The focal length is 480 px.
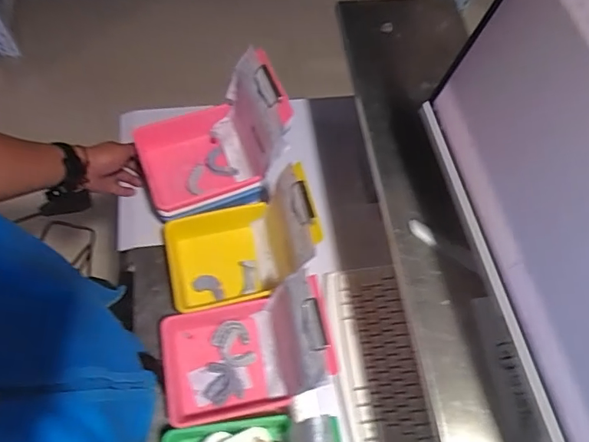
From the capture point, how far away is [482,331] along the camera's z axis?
21.74 inches

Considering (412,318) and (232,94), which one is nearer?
(412,318)

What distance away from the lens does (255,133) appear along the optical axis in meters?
0.745

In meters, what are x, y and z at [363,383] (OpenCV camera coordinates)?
(0.103, 0.240, 0.714)

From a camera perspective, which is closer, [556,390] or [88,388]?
[88,388]

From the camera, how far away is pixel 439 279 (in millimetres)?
566

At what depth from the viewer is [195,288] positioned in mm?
773

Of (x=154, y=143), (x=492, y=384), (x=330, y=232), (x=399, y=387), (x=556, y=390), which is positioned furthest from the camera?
(x=330, y=232)

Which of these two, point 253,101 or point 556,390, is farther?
point 253,101

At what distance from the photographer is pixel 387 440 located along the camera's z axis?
684 mm

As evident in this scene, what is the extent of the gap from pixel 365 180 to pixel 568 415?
500mm

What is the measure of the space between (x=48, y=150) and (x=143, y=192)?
20.0 cm

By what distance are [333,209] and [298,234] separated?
244 millimetres

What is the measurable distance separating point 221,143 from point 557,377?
1.956 ft

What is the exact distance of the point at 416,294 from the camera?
22.23 inches

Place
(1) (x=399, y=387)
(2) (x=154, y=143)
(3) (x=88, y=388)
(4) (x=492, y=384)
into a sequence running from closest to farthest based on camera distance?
(3) (x=88, y=388) < (4) (x=492, y=384) < (1) (x=399, y=387) < (2) (x=154, y=143)

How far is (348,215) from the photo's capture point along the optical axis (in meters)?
0.879

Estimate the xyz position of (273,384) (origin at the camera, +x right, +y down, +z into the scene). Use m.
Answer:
(-0.031, 0.243, 0.717)

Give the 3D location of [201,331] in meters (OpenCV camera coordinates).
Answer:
(-0.143, 0.169, 0.742)

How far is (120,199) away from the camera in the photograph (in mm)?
834

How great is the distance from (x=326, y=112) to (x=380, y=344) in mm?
437

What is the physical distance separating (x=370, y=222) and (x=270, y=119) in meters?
0.285

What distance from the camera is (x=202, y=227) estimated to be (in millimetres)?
811
